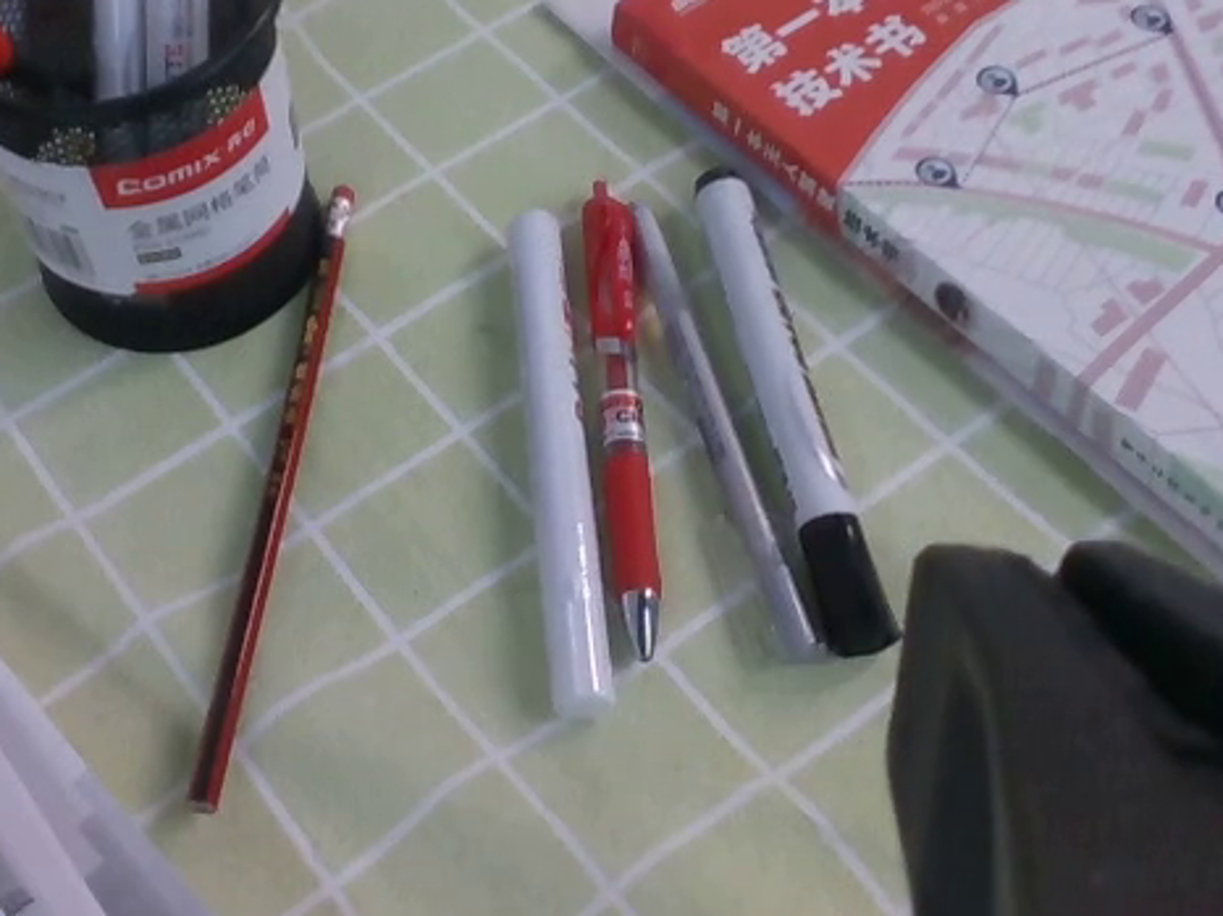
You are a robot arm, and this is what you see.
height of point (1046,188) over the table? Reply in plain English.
Its height is 0.7 inches.
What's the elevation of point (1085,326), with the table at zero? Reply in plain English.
It's 0.7 inches up.
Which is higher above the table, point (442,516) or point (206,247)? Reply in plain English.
Point (206,247) is higher.
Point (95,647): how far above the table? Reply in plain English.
It's 0.0 inches up.
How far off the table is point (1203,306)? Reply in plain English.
It's 0.7 inches up.
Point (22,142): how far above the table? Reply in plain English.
Its height is 3.3 inches.
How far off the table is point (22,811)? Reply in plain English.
Its height is 1.1 inches.
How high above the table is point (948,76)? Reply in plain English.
It's 0.7 inches up.
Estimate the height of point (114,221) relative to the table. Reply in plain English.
It's 2.2 inches up.
